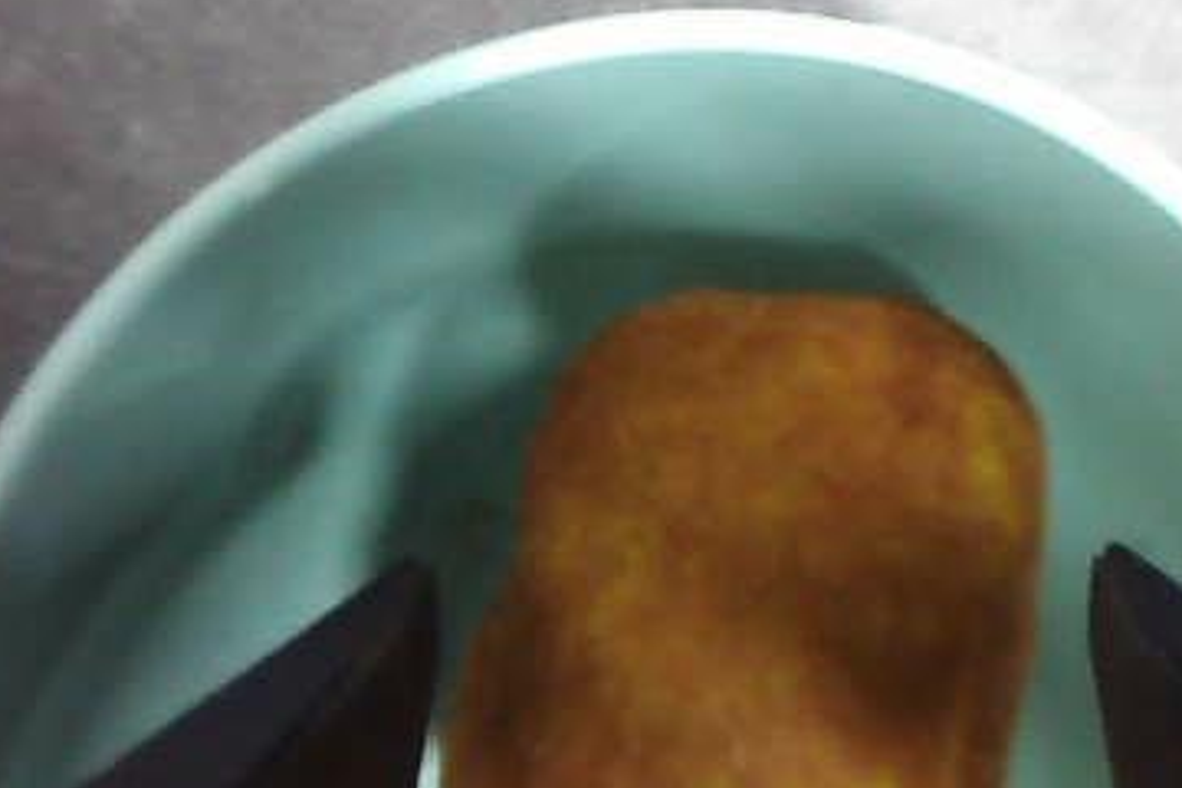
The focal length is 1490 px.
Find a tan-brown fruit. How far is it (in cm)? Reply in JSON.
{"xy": [746, 645], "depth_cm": 12.5}
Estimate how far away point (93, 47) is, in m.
0.17
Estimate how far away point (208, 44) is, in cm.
16.8
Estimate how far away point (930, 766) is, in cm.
12.8
